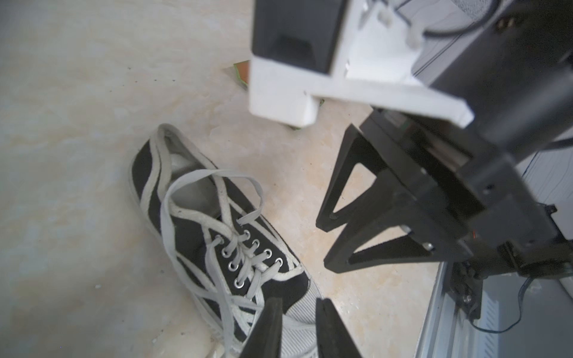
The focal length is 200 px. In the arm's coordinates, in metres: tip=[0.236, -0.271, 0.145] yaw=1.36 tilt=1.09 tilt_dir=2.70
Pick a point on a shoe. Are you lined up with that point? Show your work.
Shoe: at (237, 265)
Spot straight below the gripper: (241, 315)
Gap right in the picture ≈ -0.018 m
Gap up in the picture ≈ 0.031 m
Picture right, in the arm's axes = (cos(yaw), sin(yaw)) = (cos(1.36), sin(1.36)) = (0.209, 0.978)
Picture up, in the arm's axes = (-sin(yaw), cos(yaw)) = (-0.978, 0.209)
Move = gap right × picture right + gap up × picture up = -0.018 × (0.209, 0.978) + 0.031 × (-0.978, 0.209) = (-0.034, -0.011) m
New position = tip + move = (0.236, -0.271) + (-0.034, -0.011) = (0.202, -0.282) m
Length of the move = √((-0.034)² + (-0.011)²) = 0.036 m
Lined up (within 0.02 m)? 0.036 ≥ 0.02, so no
